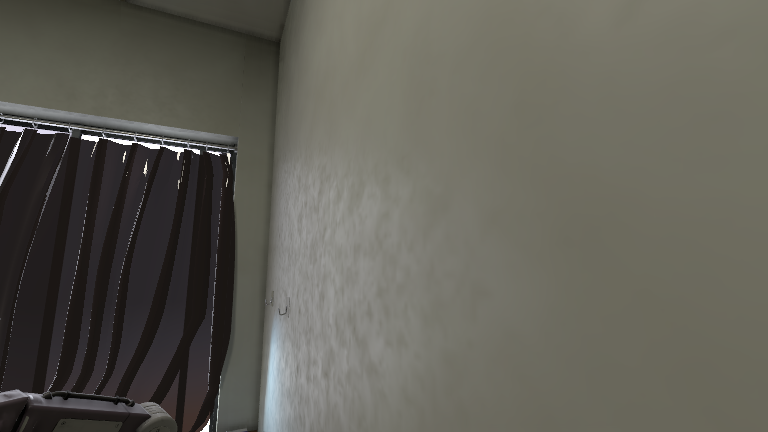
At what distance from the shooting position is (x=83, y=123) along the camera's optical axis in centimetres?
150.7

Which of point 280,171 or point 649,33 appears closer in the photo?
point 649,33

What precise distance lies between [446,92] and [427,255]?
0.16 m

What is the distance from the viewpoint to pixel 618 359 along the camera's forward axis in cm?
17.8

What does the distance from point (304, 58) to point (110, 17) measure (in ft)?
3.52

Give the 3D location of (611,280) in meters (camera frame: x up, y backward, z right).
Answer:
(-0.034, -0.184, 0.120)

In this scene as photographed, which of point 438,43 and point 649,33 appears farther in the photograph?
point 438,43

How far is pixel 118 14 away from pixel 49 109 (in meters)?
0.50

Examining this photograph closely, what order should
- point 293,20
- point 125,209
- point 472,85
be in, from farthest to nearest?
point 125,209
point 293,20
point 472,85

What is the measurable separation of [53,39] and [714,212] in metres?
2.06

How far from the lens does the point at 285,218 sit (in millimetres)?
1223

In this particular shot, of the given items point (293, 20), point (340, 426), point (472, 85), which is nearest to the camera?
point (472, 85)

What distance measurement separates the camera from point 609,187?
0.19 m

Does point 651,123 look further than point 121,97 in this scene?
No

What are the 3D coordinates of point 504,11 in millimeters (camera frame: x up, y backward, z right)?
(160, -273, 94)

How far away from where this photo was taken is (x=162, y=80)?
1551mm

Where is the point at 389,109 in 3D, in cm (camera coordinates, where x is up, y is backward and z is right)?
(14.1, -46.4, 0.7)

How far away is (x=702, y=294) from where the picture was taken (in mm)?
148

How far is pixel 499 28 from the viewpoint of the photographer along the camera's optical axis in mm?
277

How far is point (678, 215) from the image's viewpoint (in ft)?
0.52

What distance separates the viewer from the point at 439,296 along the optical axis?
32.7 cm

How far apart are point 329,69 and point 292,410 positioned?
83.9 centimetres

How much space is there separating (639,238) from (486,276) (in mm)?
114
